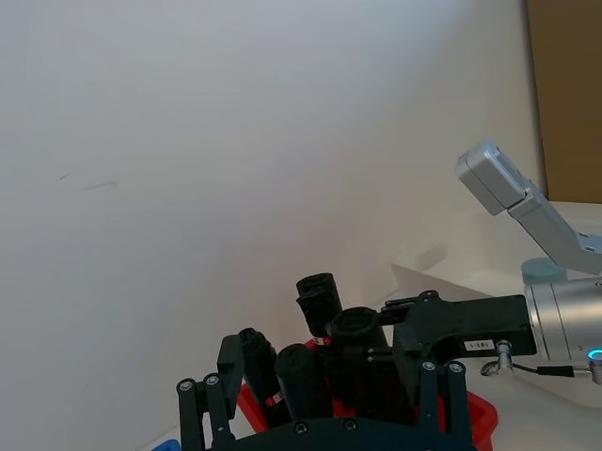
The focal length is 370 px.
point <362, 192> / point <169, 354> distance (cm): 39.4
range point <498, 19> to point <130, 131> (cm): 72.2
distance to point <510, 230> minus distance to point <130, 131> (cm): 10.5
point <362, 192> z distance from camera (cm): 63.8
